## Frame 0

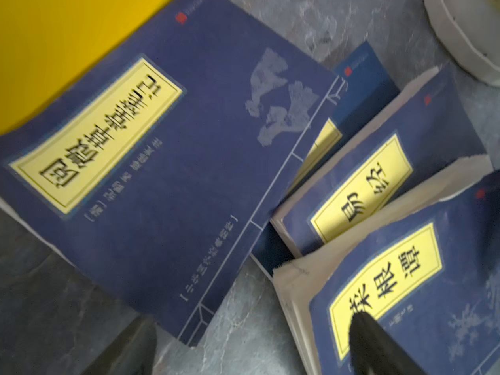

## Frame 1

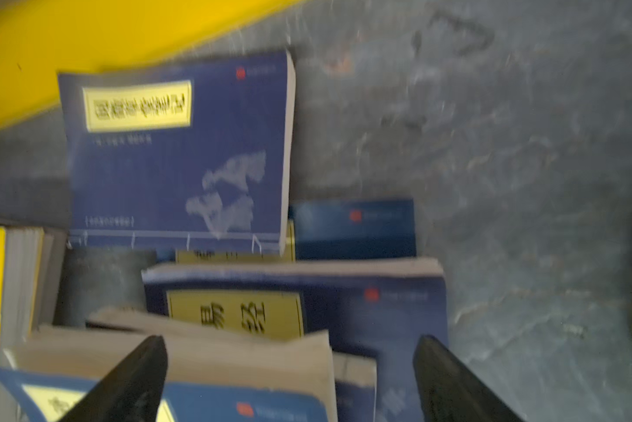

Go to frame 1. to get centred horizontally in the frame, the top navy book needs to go right.
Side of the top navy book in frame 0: left.
